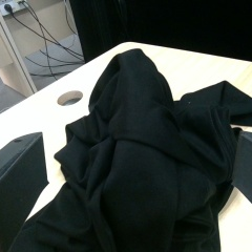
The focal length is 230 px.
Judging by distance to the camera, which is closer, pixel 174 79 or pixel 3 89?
pixel 174 79

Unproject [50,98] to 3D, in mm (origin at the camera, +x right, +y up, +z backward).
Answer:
(-145, 54, -436)

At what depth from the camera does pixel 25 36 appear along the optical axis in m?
1.494

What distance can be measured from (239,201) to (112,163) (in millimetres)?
134

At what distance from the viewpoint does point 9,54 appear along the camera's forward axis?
146.2 centimetres

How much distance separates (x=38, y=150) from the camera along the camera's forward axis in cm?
9.0

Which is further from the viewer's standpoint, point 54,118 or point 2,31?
point 2,31

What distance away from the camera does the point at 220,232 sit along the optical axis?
0.667 ft

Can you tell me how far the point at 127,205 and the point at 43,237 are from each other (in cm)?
9.7

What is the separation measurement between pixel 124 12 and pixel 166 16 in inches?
11.38

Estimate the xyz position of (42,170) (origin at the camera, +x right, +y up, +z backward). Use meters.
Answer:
(-0.035, -0.019, -0.094)

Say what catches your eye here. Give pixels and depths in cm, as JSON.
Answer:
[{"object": "bunched cloth", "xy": [146, 158], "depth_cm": 17.7}]

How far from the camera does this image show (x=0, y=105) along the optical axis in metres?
1.786

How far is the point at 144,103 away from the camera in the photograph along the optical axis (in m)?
0.196

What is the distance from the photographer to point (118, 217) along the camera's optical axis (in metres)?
0.168

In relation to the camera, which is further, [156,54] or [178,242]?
[156,54]

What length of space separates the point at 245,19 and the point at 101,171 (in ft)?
3.183

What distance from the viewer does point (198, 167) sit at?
0.193m
